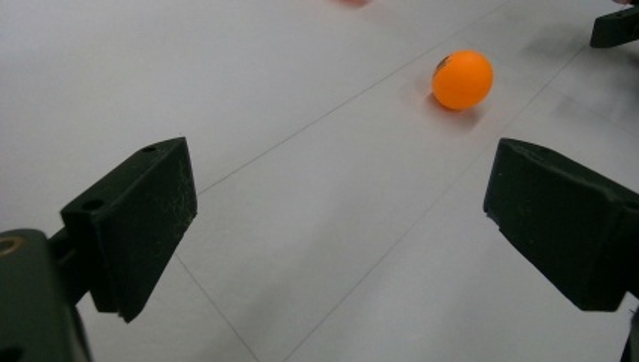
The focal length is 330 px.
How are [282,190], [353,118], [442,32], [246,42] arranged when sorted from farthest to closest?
[442,32] → [246,42] → [353,118] → [282,190]

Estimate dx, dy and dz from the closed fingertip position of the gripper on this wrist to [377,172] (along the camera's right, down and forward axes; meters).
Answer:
(0.031, -0.001, 0.093)

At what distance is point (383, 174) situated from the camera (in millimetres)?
201

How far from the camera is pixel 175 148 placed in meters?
0.085

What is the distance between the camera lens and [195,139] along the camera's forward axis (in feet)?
0.650

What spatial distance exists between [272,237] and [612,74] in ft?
1.156

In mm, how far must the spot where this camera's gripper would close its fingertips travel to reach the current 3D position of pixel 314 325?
79

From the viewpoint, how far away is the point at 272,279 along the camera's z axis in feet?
0.508

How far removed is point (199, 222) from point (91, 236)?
0.109 metres

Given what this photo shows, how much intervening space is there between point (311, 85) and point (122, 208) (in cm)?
19.5

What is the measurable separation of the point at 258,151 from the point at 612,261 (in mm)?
168

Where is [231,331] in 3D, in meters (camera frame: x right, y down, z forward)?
(-0.038, 0.064, 0.140)

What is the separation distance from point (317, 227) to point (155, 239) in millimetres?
106

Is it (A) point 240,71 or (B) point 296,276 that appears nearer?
(B) point 296,276

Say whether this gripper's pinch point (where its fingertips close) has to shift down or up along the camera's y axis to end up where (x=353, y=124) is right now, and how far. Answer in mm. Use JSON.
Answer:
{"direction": "up", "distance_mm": 34}

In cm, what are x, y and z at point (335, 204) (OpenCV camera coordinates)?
(0.9, 1.3, 18.3)

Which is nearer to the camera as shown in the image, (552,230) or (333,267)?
(552,230)

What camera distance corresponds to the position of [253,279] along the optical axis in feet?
0.505

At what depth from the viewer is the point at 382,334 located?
5.78 inches

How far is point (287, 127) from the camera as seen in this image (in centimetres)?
21.3

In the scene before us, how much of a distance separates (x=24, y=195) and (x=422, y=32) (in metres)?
0.320

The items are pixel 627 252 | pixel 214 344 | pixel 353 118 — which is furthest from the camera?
pixel 353 118

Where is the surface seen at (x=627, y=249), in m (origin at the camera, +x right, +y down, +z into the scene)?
(0.059, 0.013, 0.062)

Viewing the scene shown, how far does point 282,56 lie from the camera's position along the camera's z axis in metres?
0.256

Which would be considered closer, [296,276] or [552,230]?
[552,230]

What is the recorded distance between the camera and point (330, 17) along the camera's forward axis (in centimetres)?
30.0

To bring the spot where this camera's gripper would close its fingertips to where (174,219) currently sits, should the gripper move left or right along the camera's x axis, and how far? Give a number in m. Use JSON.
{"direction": "left", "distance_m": 0.042}
